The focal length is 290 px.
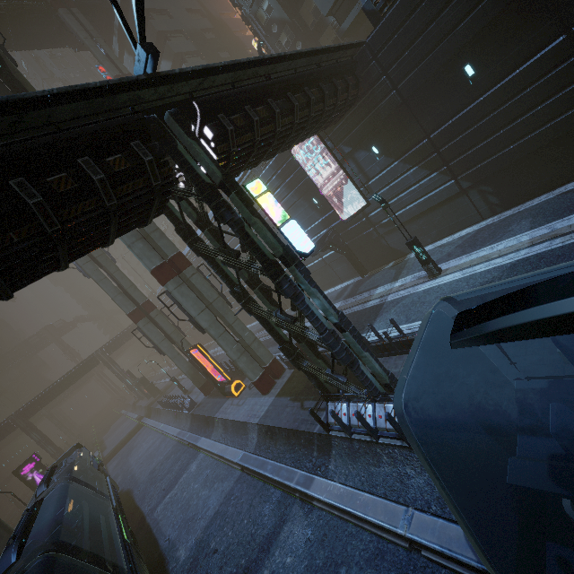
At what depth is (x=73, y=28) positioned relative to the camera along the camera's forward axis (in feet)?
98.3

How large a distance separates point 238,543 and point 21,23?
4973 cm

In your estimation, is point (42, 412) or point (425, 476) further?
point (42, 412)

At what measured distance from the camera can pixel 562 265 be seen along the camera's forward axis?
10.0 meters

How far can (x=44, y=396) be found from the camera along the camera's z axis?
45625 mm

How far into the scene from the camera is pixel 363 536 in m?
8.34

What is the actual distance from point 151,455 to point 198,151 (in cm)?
2949

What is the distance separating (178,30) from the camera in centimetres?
3694

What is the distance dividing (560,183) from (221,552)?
22871 mm

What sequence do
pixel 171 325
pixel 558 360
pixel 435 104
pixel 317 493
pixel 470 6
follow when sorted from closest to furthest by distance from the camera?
pixel 558 360 → pixel 317 493 → pixel 470 6 → pixel 435 104 → pixel 171 325

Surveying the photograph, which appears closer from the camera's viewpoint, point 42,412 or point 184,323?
point 184,323

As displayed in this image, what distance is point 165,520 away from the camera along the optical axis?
16.3 meters

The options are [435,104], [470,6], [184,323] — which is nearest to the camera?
[470,6]

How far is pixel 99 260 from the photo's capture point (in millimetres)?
24609

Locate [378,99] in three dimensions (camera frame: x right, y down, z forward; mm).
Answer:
(5220, -10669, 16297)

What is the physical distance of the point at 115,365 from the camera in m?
52.2

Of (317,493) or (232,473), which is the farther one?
(232,473)

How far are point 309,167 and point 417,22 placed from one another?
31.4ft

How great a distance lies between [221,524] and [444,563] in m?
10.1

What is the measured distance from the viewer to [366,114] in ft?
56.2

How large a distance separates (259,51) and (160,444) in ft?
116

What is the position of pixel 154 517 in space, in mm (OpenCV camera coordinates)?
(-8016, 13994, 17391)

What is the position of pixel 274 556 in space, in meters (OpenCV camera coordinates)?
(-0.41, 9.19, 9.78)
